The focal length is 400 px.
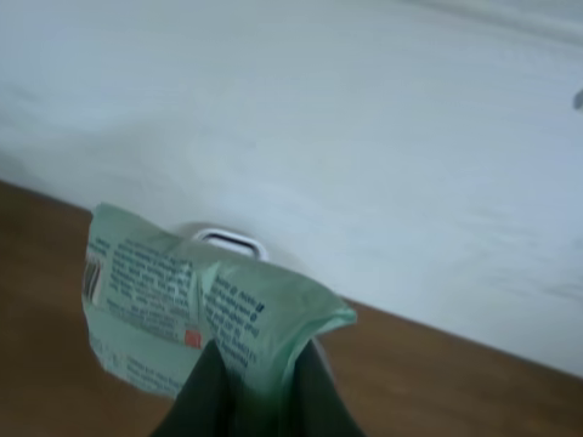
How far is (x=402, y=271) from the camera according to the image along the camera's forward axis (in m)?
0.49

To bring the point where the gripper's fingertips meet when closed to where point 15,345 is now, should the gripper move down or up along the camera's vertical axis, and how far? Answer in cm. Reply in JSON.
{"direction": "down", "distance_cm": 10.7}

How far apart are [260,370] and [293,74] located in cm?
32.0

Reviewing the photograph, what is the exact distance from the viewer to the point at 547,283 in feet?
1.50

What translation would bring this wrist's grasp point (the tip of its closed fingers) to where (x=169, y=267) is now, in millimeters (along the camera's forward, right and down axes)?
(2, -21, -22)

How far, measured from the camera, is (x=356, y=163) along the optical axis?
402 mm

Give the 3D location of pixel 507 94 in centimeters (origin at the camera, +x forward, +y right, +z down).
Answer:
(32.9, 17.0, -9.9)

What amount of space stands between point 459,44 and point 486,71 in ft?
0.10

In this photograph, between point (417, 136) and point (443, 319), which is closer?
point (417, 136)

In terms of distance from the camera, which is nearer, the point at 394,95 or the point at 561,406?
the point at 394,95

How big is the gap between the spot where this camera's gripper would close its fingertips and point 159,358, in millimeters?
29

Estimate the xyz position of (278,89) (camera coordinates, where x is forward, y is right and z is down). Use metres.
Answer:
(0.365, -0.013, -0.120)

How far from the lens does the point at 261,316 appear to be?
0.08 meters

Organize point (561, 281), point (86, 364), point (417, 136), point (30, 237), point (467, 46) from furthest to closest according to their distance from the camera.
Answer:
point (30, 237), point (561, 281), point (86, 364), point (417, 136), point (467, 46)

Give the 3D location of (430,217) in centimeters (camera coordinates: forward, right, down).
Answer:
(42.9, 14.4, -0.1)

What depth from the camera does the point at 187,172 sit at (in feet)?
1.53

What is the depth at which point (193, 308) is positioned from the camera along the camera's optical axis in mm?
94

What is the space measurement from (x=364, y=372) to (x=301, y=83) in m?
0.34

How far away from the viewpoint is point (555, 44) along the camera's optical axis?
0.988 ft

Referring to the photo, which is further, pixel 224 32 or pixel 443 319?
pixel 443 319

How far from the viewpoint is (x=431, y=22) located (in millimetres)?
304

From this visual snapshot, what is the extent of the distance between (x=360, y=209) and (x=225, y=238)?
6.25 inches

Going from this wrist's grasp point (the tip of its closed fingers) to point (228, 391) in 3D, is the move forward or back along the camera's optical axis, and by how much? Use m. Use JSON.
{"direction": "back", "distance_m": 0.024}

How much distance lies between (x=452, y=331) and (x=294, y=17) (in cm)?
44.6

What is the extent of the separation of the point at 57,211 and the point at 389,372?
0.50m

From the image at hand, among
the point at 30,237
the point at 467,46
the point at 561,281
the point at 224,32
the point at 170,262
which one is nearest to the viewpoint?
the point at 170,262

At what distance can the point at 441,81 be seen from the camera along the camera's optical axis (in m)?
0.33
